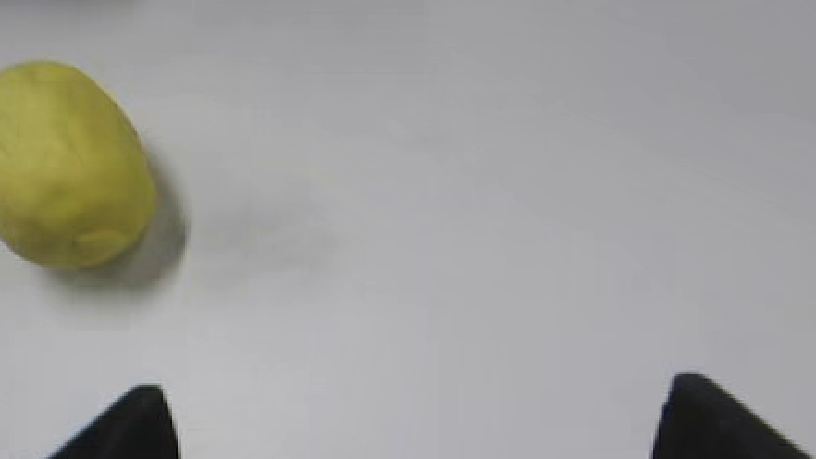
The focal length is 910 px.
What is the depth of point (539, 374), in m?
0.339
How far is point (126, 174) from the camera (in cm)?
33.0
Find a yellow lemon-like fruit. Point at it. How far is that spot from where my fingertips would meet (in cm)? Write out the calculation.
Where the fingertips would meet: at (419, 458), depth ≈ 12.1 cm
Yellow lemon-like fruit: at (60, 163), depth ≈ 31.4 cm
Ahead = object depth - fingertip depth = 31.4 - 12.1 = 19.3 cm
Right of the fingertips ≈ -12.5 cm
Down from the fingertips ≈ -6.1 cm
Distance = sqrt(ahead^2 + right^2 + down^2) = sqrt(19.3^2 + (-12.5)^2 + (-6.1)^2) = 23.8 cm
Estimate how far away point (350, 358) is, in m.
0.342
